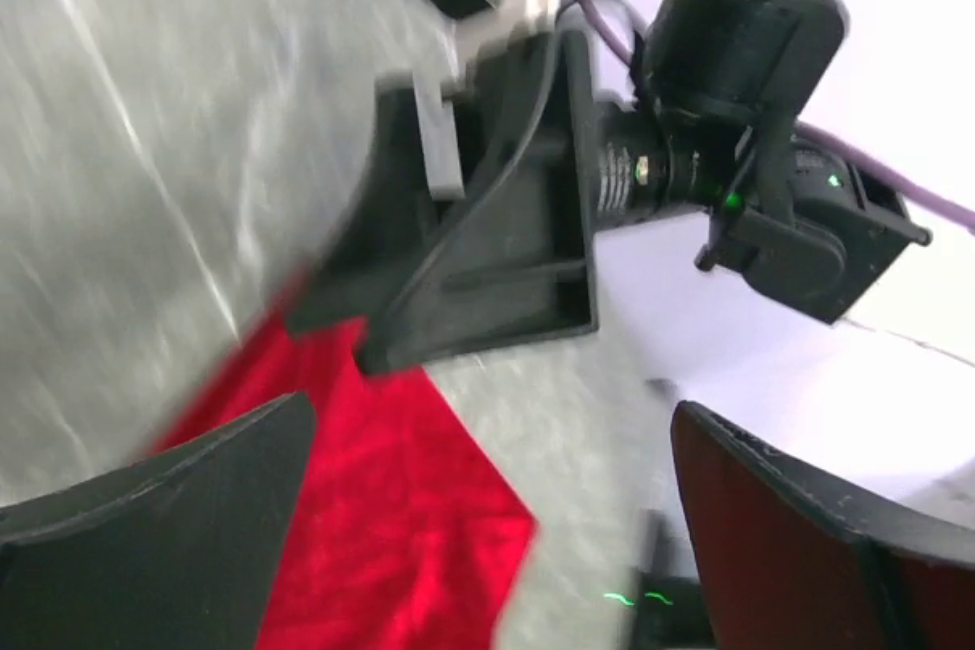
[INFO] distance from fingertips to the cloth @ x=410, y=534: 0.21 m.
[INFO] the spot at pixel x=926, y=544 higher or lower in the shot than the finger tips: Lower.
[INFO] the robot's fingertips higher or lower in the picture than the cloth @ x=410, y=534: Higher.
